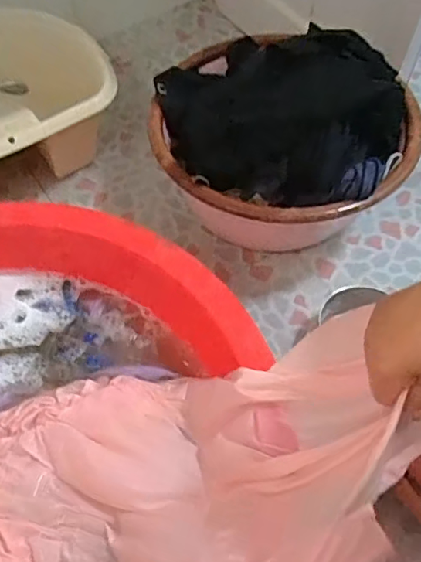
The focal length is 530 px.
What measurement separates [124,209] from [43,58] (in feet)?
1.06

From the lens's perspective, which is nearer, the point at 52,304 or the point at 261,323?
the point at 52,304

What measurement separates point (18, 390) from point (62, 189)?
1.356 ft

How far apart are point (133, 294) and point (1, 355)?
0.20 meters

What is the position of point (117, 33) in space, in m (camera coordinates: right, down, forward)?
(-0.216, -0.551, 1.231)

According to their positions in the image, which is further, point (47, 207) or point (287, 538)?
point (47, 207)

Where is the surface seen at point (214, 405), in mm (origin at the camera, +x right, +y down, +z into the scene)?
(3, 149, 622)

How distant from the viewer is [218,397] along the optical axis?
2.035 feet

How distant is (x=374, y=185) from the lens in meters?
0.79

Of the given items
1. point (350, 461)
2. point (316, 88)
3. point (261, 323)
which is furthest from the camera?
point (261, 323)

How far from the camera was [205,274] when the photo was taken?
2.171ft

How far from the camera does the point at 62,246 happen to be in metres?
0.73

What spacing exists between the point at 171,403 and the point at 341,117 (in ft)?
1.47

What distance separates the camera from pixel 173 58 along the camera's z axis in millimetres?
1188

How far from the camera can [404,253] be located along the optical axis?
36.23 inches

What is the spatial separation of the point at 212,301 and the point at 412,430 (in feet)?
0.93

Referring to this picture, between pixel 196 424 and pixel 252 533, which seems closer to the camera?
pixel 252 533

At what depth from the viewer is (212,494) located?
556mm

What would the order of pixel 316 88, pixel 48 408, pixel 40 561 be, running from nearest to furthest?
pixel 40 561, pixel 48 408, pixel 316 88

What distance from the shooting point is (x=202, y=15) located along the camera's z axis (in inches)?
49.93

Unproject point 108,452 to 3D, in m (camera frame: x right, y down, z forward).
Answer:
(-0.125, 0.209, 0.618)

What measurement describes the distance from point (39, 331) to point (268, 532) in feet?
1.36

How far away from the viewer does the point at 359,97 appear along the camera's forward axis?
770 mm
